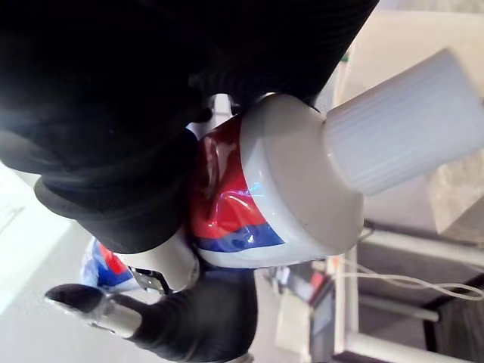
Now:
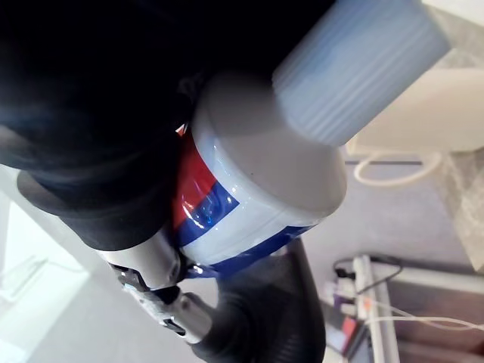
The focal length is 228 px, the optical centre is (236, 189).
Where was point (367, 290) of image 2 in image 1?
hidden
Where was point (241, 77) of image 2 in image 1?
moved
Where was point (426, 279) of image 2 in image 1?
[393, 242]
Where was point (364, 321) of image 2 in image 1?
[331, 276]
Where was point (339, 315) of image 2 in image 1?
[309, 270]
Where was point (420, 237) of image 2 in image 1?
[394, 203]
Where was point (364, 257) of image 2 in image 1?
hidden
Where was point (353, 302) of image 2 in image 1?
[323, 259]
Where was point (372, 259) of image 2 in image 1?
hidden
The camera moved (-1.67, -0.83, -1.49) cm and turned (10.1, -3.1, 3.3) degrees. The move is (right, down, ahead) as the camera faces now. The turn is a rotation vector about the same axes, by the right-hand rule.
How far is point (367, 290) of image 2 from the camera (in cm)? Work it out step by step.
In image 1: hidden, so can't triangulate
Depth by eye ≈ 80.6 cm
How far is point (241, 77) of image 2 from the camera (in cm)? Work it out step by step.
In image 1: it moved, so can't triangulate
Depth by eye ≈ 6.6 cm
